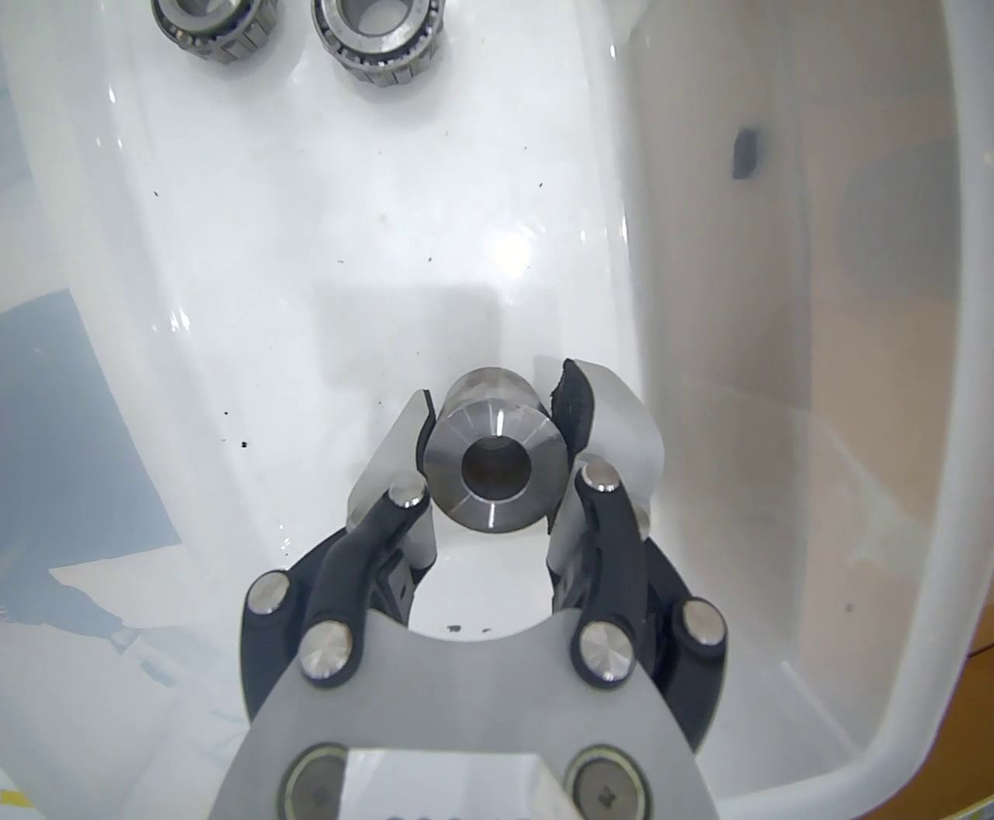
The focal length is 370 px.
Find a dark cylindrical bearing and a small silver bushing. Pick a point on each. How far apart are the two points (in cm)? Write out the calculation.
Dark cylindrical bearing: pixel (381, 58), depth ≈ 10.3 cm
Small silver bushing: pixel (495, 453), depth ≈ 10.4 cm
Gap across the image ≈ 11.9 cm
Depth gap = 10.4 − 10.3 = 0.1 cm
Distance = √(gap across the image² + depth gap²) = √(11.9² + 0.1²) = 11.9 cm
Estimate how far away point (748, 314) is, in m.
0.082
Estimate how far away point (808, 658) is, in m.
0.081
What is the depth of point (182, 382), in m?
0.141
